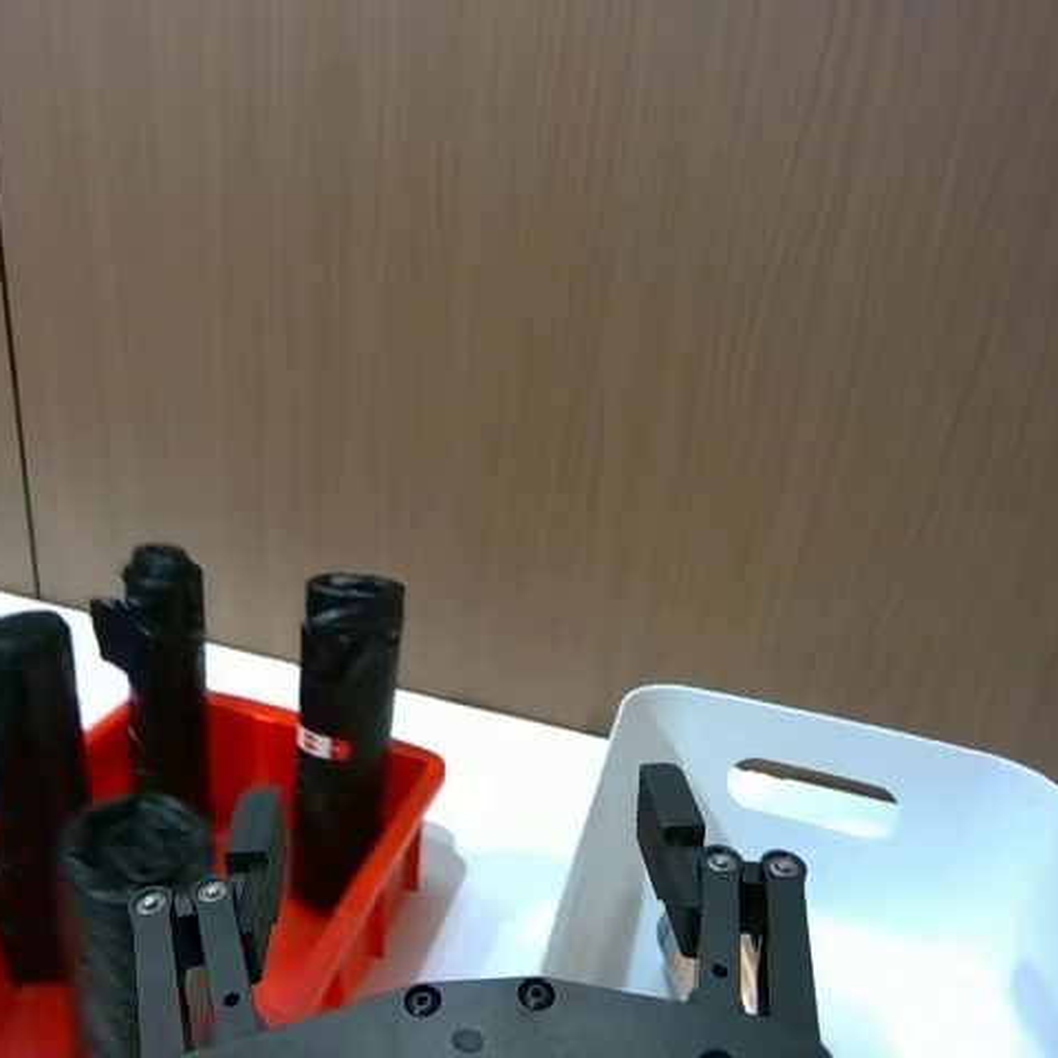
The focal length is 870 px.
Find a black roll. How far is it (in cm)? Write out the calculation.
Position in the image: (353, 607)
Opposite edges: (323, 907), (357, 576)
Span in pixels = √((357 − 323)² + (907 − 576)²) = 333 px
Physical span ≈ 16.3 cm
Depth = focal length × physical span / span in pixels = 870 × 16.3 / 333 = 42.6 cm
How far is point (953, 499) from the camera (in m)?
0.478
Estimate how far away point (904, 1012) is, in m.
0.394
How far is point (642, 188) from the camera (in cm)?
47.8
